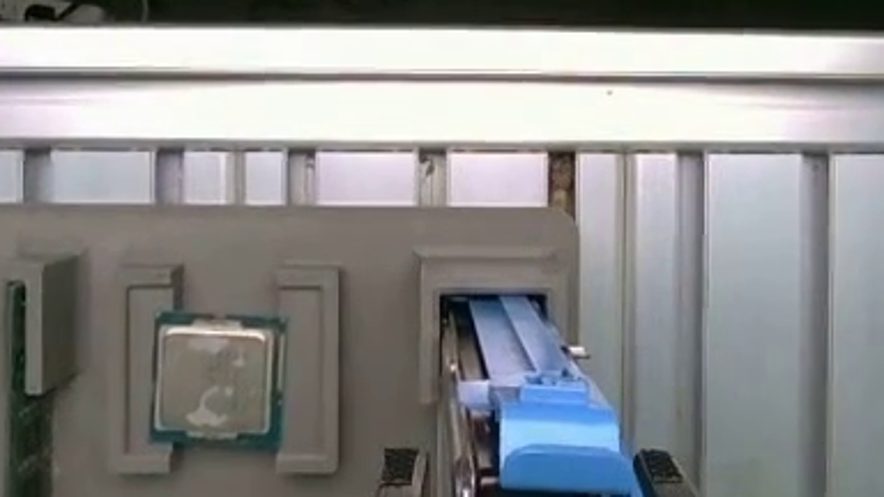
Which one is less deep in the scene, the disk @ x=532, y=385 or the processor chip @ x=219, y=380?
The disk.
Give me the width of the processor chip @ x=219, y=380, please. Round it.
3 cm.
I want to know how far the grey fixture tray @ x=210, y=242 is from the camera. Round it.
27 cm.
